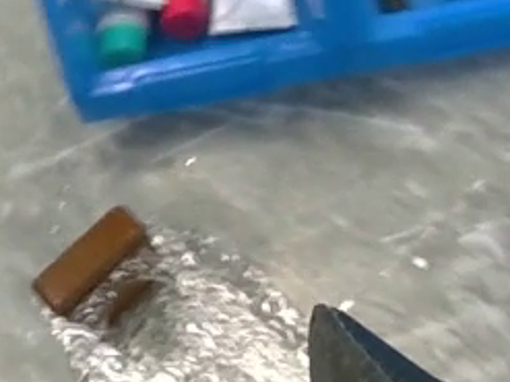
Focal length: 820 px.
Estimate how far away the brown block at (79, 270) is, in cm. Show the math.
True size ≈ 5.9 cm
Edges: (44, 303), (135, 218)
Size in the image = √((135 - 44)² + (303 - 218)²) = 125 px
Distance from the camera = focal length · true size / size in the image = 820 · 5.9 / 125 = 38.7 cm
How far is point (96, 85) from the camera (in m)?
0.450
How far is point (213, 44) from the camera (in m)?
0.501
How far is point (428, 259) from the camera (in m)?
0.441
